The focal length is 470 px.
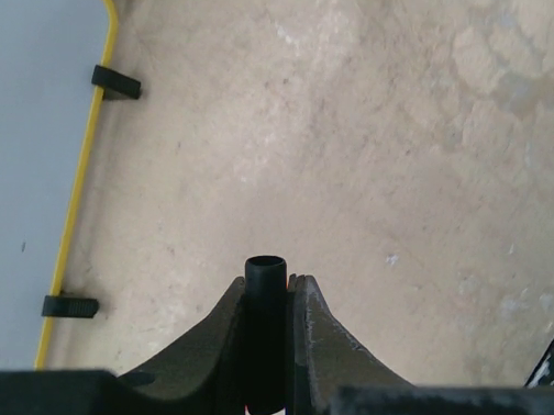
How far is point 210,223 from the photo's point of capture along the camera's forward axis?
1.019 feet

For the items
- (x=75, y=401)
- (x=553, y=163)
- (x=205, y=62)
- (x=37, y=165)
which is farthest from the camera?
(x=205, y=62)

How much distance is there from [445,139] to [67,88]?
0.775 ft

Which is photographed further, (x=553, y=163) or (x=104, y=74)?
(x=104, y=74)

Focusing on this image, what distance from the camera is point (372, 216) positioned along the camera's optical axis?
0.284 meters

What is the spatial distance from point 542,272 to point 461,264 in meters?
0.044

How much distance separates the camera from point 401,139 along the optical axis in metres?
0.284

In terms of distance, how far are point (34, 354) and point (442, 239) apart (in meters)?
0.262

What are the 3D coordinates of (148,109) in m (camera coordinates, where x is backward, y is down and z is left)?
(-0.333, -0.068, 0.088)

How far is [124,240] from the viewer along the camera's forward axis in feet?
1.068

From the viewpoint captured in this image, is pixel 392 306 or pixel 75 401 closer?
pixel 75 401

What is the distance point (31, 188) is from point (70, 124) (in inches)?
1.84

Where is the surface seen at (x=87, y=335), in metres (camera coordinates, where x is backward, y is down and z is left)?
(-0.324, 0.086, 0.127)

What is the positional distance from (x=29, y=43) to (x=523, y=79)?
291mm

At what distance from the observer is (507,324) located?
257mm

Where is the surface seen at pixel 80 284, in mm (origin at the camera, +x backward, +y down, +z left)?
(-330, 53, 134)

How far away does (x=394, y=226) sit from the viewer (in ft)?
0.917

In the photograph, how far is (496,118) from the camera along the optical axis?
0.271m

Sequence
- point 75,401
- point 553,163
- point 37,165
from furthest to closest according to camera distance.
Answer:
1. point 37,165
2. point 553,163
3. point 75,401

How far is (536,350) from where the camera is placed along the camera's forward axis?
25.1 cm

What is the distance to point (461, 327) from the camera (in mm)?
263

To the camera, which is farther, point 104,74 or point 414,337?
point 104,74

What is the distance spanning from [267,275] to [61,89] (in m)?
0.240
